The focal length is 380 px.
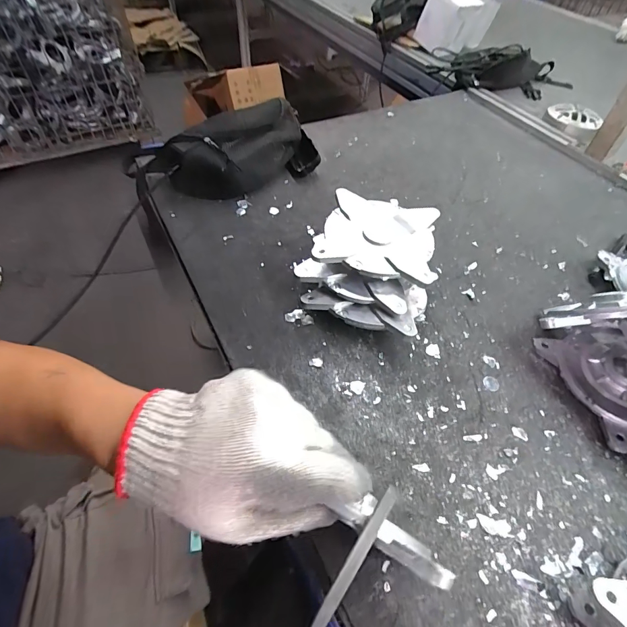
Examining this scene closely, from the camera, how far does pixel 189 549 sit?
18.42 inches

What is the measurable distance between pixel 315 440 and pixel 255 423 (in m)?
0.042

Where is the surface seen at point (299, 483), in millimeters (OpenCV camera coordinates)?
(-8, 93, 208)

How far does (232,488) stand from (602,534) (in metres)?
0.363

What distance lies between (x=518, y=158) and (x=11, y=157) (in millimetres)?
1957

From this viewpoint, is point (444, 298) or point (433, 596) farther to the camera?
point (444, 298)

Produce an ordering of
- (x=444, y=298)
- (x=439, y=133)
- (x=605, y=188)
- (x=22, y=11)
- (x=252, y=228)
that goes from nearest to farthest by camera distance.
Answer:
(x=444, y=298) → (x=252, y=228) → (x=605, y=188) → (x=439, y=133) → (x=22, y=11)

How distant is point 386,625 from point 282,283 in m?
0.375

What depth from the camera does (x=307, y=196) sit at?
638 mm

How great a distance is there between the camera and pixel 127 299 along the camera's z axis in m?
1.473

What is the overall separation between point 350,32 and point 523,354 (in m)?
1.207

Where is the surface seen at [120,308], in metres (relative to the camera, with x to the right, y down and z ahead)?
(-0.746, -0.020, 1.465)

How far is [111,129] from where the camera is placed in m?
1.762

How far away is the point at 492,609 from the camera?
316 mm

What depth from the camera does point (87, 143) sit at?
1754 mm

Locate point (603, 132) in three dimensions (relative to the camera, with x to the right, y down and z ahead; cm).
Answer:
(51.7, -32.3, 67.7)

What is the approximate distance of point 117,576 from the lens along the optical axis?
41.6 cm

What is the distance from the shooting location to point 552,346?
467 mm

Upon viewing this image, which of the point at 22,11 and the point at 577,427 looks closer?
the point at 577,427

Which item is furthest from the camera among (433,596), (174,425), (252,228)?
(252,228)

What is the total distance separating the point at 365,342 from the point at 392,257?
10.7 cm

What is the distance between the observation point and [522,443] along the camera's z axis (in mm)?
402

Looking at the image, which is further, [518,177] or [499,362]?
[518,177]
